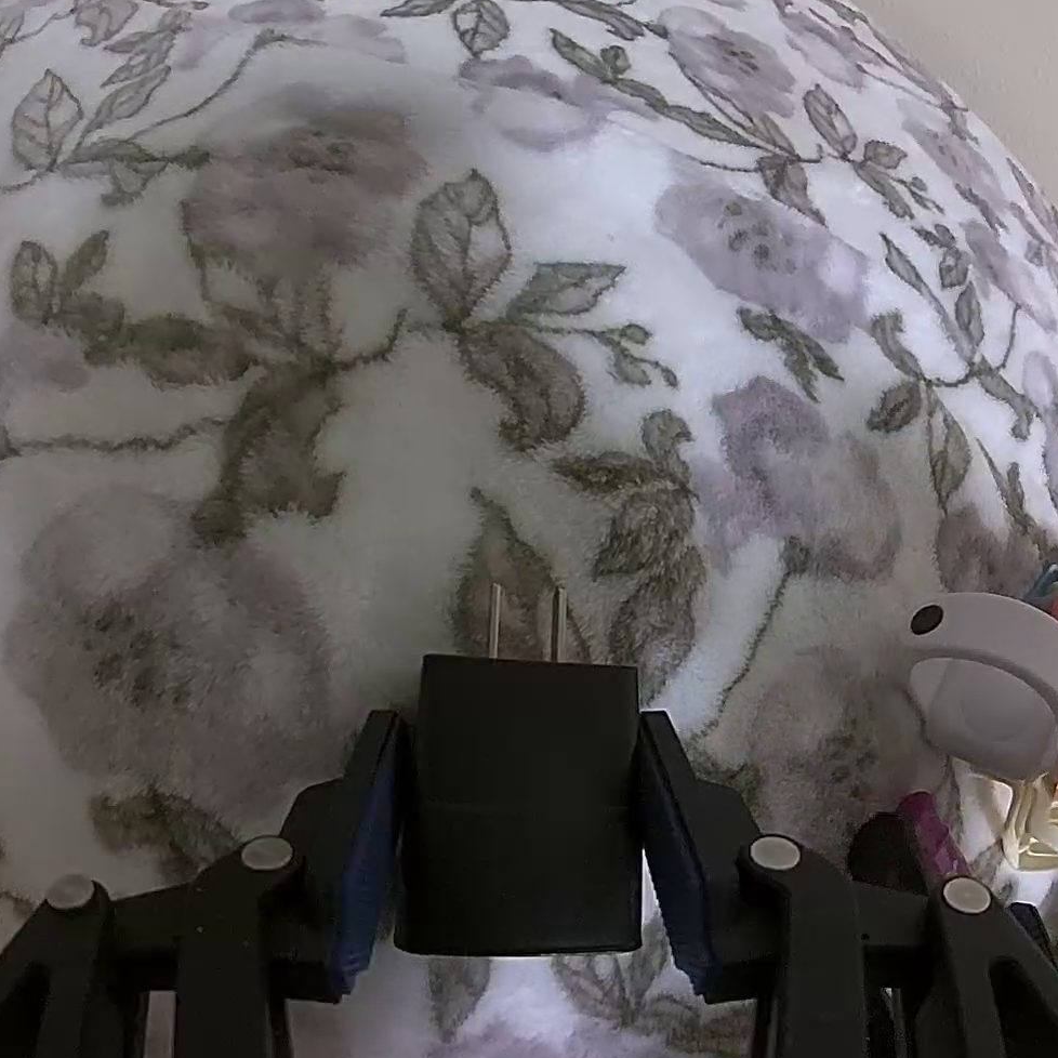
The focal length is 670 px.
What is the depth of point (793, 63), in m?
0.21
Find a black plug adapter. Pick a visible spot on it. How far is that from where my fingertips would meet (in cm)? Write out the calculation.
Where the fingertips would meet: at (511, 734), depth ≈ 13.1 cm
Black plug adapter: at (524, 835), depth ≈ 9.6 cm
Forward = object depth - fingertip depth = 9.6 - 13.1 = -3.5 cm
Right of the fingertips ≈ 0.2 cm
Down from the fingertips ≈ 0.7 cm
Distance = sqrt(forward^2 + right^2 + down^2) = sqrt((-3.5)^2 + 0.2^2 + 0.7^2) = 3.6 cm
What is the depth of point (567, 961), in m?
0.12
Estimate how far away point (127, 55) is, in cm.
14.3
